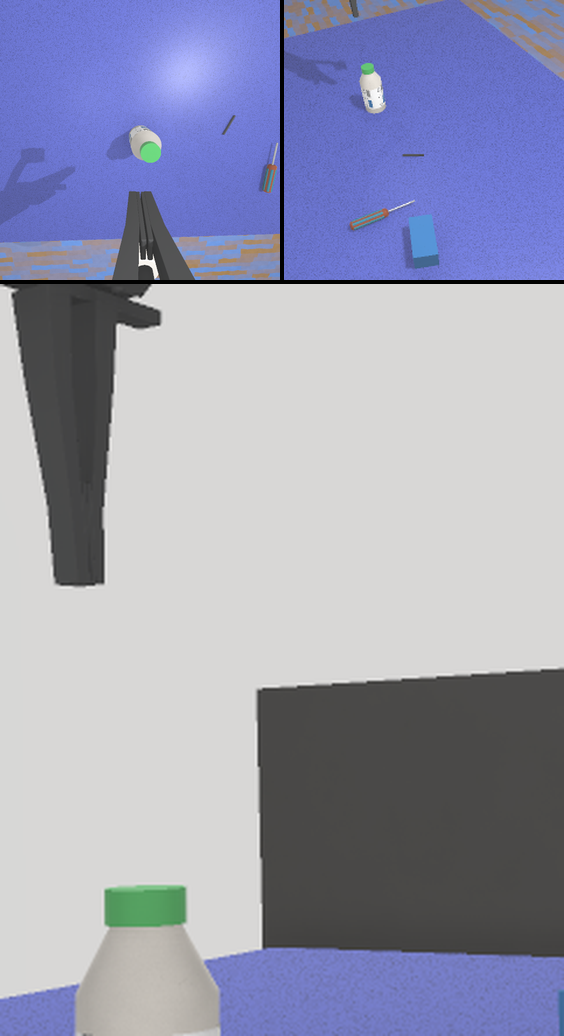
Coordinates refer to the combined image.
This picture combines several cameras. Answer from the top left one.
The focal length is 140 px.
The bottle near (x=147, y=146) is at a depth of 20.3 centimeters.
Pixel (x=258, y=24) is at a depth of 30.8 centimeters.
Pixel (x=255, y=155) is at a depth of 37.5 centimeters.
Pixel (x=45, y=21) is at a depth of 25.1 centimeters.
Pixel (x=195, y=278) is at a depth of 158.4 centimeters.
